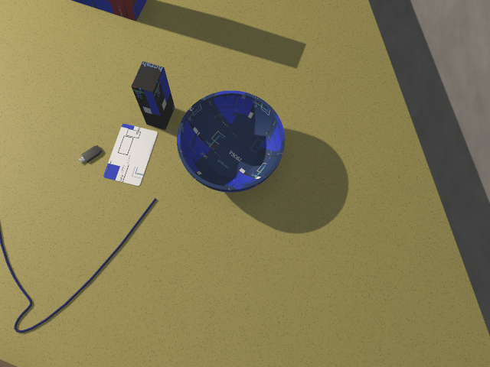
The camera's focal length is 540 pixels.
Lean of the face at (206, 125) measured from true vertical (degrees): 43 deg
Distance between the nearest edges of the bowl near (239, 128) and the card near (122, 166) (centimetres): 6cm
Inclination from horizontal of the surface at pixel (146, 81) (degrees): 0 deg
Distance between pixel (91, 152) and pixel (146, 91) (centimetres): 15cm
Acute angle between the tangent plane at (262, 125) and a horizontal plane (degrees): 52 deg
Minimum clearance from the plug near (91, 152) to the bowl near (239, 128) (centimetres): 12cm
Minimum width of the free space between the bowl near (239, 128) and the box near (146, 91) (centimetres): 3cm
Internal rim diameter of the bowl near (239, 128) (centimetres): 13cm
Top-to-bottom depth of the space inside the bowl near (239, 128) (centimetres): 5cm
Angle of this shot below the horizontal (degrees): 71 deg
